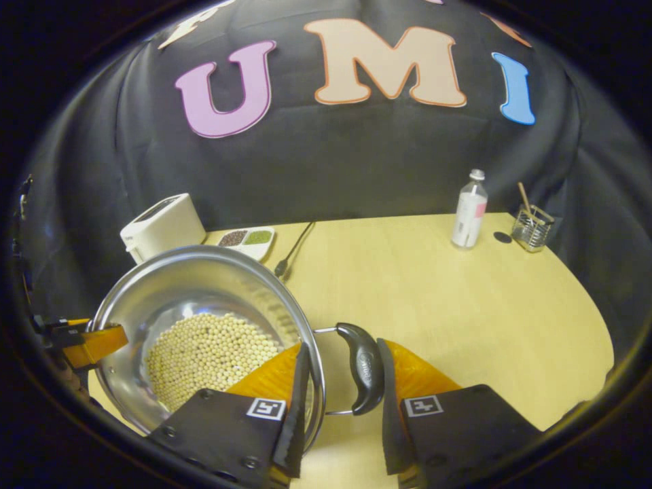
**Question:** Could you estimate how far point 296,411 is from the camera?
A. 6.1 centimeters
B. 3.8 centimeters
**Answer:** A

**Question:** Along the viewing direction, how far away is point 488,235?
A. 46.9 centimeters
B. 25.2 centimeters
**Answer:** A

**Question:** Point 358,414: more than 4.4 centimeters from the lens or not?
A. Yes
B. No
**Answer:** A

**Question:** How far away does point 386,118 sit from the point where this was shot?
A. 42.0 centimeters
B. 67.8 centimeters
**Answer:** A

